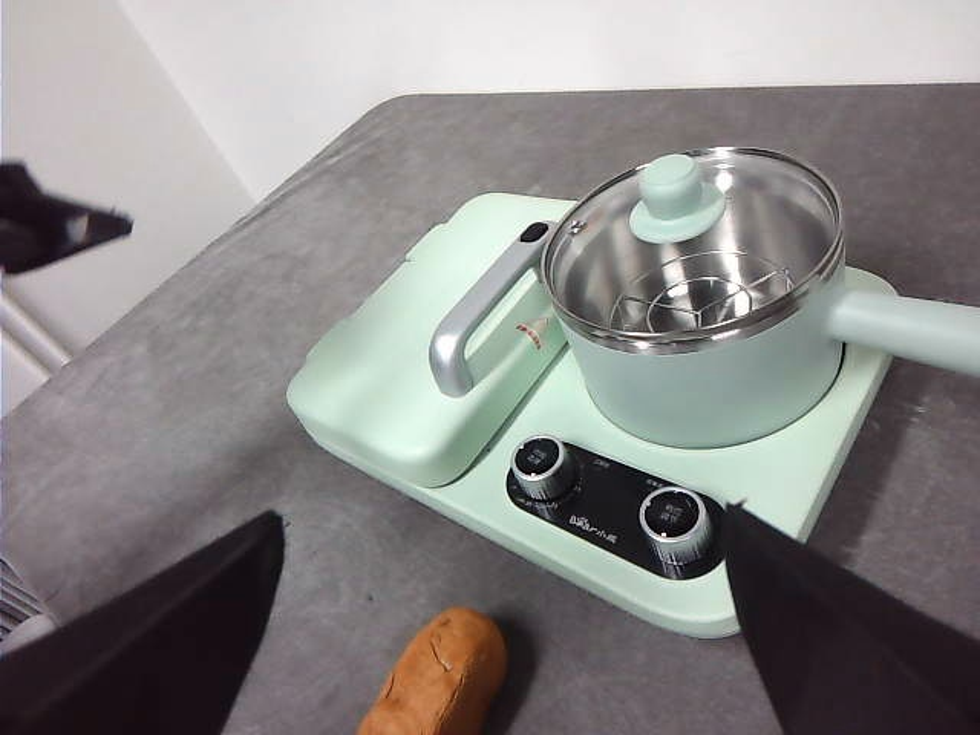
lateral gap from the fingertips to the pot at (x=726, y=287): 12.2 cm to the right
lateral gap from the fingertips to the knob at (x=676, y=521): 8.5 cm to the right
fingertip-to-lid at (x=702, y=245) lateral offset: 10.6 cm to the right
the lid at (x=702, y=245) forward distance from tips along the gripper's axis: 26.4 cm
